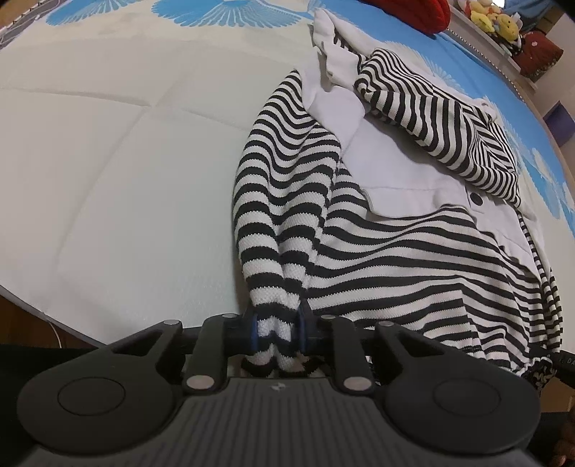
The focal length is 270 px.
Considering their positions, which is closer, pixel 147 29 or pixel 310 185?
pixel 310 185

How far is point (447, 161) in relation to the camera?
254mm

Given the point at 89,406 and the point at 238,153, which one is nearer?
the point at 89,406

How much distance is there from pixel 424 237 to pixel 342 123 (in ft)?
0.426

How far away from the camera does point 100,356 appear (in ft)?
0.196

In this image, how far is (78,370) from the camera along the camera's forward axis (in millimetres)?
51

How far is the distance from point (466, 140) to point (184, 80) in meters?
0.326

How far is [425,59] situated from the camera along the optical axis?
45.9 cm

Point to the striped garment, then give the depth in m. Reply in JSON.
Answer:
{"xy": [413, 259], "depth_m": 0.196}

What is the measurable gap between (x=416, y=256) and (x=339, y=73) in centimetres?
22.6

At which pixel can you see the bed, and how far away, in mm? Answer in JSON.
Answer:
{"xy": [107, 161], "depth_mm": 176}

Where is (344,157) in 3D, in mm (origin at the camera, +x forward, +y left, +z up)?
(224, -55, 73)

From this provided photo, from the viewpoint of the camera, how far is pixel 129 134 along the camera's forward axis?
0.189 meters

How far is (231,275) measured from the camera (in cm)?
17.2

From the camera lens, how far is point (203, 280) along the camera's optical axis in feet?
0.545

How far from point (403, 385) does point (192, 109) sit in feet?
0.819

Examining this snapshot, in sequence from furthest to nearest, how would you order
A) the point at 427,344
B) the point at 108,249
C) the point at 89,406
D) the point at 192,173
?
1. the point at 192,173
2. the point at 108,249
3. the point at 427,344
4. the point at 89,406

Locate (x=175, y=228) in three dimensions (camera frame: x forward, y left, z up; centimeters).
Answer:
(17.3, 7.2, 0.8)

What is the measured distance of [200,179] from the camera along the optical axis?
0.191 meters
